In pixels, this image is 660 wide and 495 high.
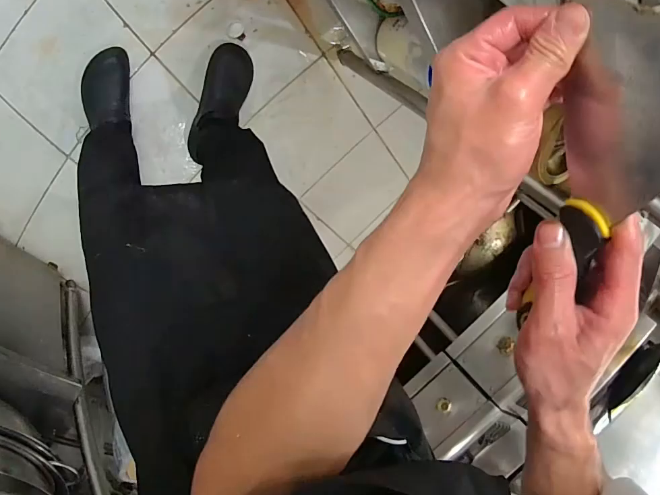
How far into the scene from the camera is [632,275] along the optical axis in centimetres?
17.4

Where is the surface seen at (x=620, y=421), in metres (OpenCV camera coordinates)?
(1.281, 0.866, 1.470)

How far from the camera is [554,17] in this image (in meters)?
0.156

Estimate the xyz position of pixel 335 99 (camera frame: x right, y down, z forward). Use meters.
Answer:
(0.000, -0.391, 1.073)

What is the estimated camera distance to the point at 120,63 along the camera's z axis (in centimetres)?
73.6

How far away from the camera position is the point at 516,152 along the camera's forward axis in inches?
6.85

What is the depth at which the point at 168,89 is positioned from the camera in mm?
850

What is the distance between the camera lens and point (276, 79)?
969 mm

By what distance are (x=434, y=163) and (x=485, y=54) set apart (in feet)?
0.203

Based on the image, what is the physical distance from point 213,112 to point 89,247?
1.470ft

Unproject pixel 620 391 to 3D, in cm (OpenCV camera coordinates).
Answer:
(121.7, 67.6, 142.2)

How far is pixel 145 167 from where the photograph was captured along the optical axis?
3.043 feet

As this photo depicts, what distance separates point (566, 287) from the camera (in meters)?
0.194

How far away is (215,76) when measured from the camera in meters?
0.849

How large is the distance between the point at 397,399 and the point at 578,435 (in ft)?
0.810
